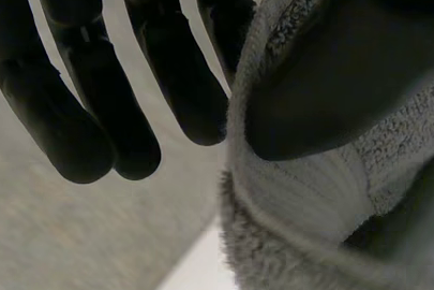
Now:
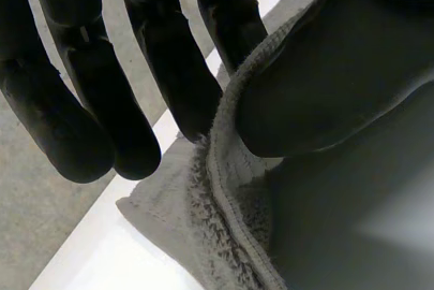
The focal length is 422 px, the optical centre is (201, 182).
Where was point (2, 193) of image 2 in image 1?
[74, 273]
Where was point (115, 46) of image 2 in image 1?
hidden
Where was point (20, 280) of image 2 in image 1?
out of view
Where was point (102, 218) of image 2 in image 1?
out of view
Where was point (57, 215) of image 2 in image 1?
out of view
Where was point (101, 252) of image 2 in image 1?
out of view
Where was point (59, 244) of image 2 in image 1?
out of view
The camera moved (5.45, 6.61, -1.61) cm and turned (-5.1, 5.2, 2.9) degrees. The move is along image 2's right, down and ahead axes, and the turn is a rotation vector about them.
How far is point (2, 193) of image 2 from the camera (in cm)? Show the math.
Same point in image 1: (74, 273)
Lens distortion: small
With the camera's turn undone = (74, 273) rotated by (5.1, -5.2, -2.9) degrees = (37, 244)
Parallax in y = 244 - 193 = 51 px
Pixels from centre = 244 - 182 = 62 px
Depth = (focal length · move down - pixels from centre · move ahead) / parallax = (422 · 6.61 - 62 · (-1.61)) / 51 = (2789.42 - (-99.82)) / 51 = 2889.24 / 51 = 56.7 cm
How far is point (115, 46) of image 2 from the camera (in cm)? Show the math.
Same point in image 1: hidden, so can't triangulate
Depth ≈ 61.8 cm
